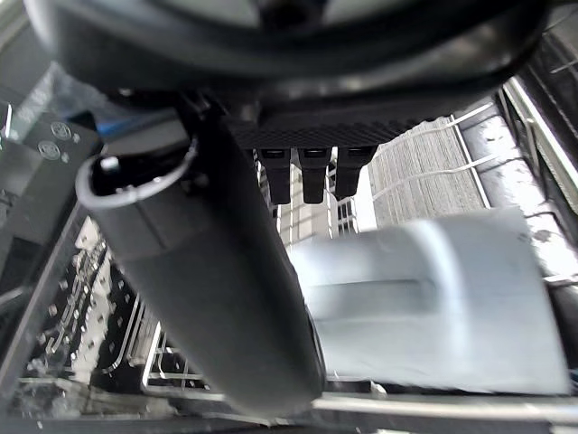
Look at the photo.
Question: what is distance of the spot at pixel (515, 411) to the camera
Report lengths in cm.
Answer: 12.0

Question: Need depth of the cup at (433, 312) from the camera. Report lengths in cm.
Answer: 14.4

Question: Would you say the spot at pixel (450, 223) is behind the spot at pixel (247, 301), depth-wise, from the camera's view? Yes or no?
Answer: Yes

